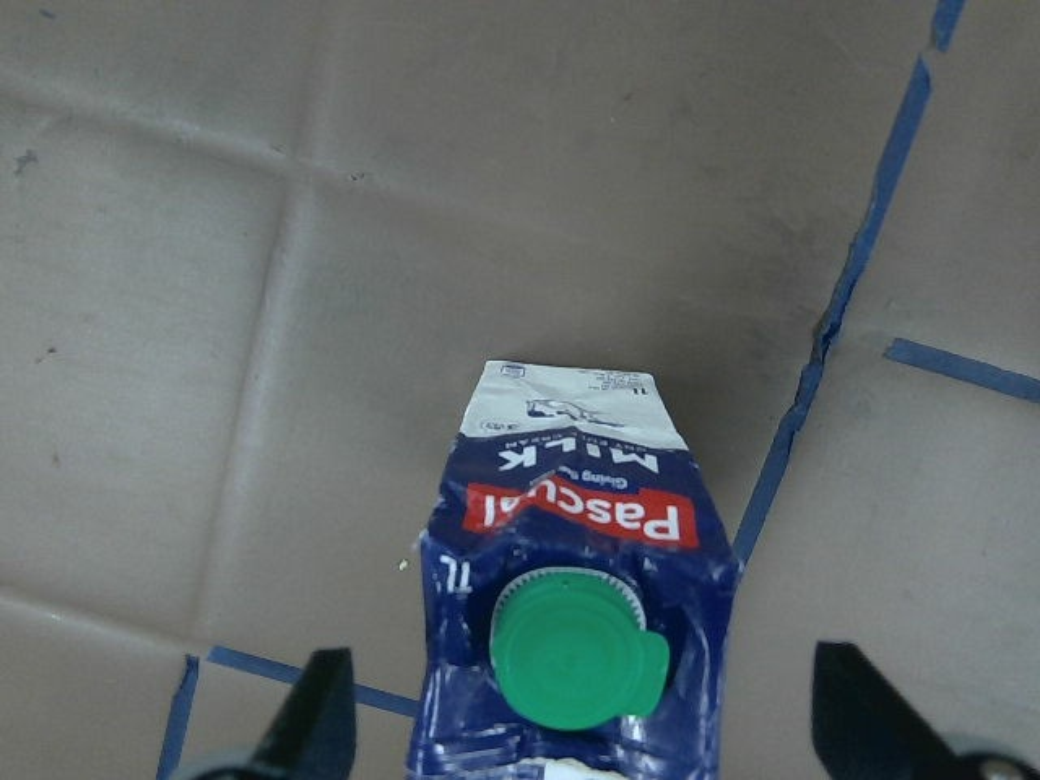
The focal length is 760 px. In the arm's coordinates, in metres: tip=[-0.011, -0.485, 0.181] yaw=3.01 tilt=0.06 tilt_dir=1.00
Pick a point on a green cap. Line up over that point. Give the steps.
Green cap: at (576, 662)
Spot straight below the gripper: (578, 662)
Gap right in the picture: about -0.001 m
Gap up in the picture: about 0.004 m
Picture right, in the arm's axes = (cos(yaw), sin(yaw)) = (cos(3.01), sin(3.01)) = (-0.991, 0.131)
Picture up, in the arm's axes = (-sin(yaw), cos(yaw)) = (-0.131, -0.991)
Move = gap right * picture right + gap up * picture up = -0.001 * (-0.991, 0.131) + 0.004 * (-0.131, -0.991) = (0.000, -0.004) m
Goal = tip + move = (-0.011, -0.485) + (0.000, -0.004) = (-0.011, -0.489) m
Distance to move = sqrt(0.000^2 + (-0.004)^2) = 0.004 m
Already lined up (within 0.02 m)? 0.004 < 0.02, so yes
